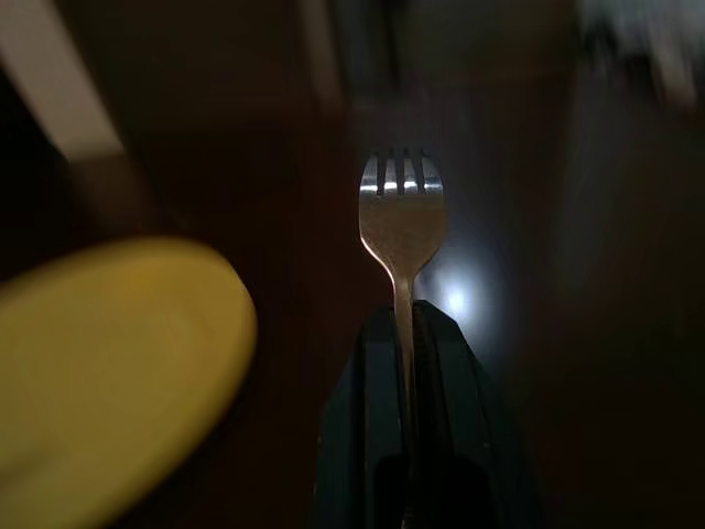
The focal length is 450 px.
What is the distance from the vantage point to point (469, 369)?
0.08 m

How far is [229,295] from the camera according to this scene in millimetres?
252

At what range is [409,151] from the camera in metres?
0.16

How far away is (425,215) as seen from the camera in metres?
0.13

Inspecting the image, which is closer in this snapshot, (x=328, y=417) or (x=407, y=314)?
(x=328, y=417)

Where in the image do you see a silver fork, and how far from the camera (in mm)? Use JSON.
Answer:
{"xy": [402, 211], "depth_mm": 132}

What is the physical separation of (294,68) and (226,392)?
862mm

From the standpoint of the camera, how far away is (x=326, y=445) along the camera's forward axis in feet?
0.23

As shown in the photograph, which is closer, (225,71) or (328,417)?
(328,417)

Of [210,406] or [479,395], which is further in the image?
[210,406]

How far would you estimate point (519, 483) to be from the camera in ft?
0.21

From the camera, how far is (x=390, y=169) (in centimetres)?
15.0

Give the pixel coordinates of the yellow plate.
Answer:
(110, 365)

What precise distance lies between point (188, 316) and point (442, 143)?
293mm

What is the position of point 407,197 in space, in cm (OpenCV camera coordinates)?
(1.6, -1.9, 13.6)

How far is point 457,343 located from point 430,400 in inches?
0.52

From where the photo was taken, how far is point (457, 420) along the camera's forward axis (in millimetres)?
71

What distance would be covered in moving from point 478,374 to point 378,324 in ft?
0.08

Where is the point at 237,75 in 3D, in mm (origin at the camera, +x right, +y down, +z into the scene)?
(-233, -369, 889)
